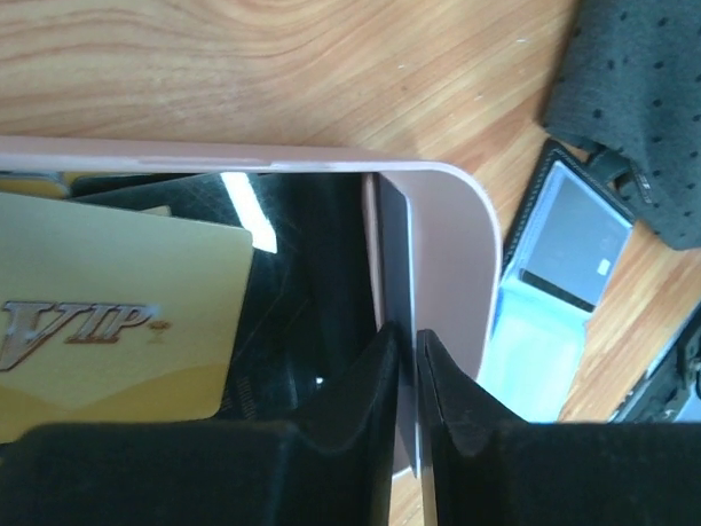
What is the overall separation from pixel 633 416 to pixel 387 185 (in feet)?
1.233

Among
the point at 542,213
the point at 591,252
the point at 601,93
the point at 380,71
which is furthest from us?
the point at 591,252

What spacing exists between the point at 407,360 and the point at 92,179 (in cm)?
8.5

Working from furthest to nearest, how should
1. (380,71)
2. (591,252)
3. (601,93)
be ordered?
(591,252)
(601,93)
(380,71)

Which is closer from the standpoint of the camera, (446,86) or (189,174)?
(189,174)

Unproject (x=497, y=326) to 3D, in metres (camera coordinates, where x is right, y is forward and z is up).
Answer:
(0.070, 0.227, -0.030)

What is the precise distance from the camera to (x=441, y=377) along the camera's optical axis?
9.7 cm

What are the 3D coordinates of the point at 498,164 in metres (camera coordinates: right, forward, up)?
(0.065, 0.210, 0.043)

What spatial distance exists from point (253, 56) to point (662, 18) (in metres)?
0.179

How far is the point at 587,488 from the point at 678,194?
11.95 inches

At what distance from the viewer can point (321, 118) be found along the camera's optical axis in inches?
6.22

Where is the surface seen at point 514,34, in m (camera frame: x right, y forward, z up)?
(0.067, 0.194, 0.093)

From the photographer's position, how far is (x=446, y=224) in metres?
0.160

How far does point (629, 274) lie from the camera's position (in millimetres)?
314

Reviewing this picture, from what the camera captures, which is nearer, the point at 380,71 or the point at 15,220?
the point at 15,220

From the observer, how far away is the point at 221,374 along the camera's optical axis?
140mm

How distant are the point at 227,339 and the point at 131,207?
0.043m

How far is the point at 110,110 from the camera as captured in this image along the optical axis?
12.7cm

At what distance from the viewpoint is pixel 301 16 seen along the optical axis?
0.146 meters

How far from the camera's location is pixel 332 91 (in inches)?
6.19

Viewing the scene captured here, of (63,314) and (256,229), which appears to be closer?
(63,314)

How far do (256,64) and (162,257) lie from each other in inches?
2.38

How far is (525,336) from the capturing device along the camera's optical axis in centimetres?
24.3
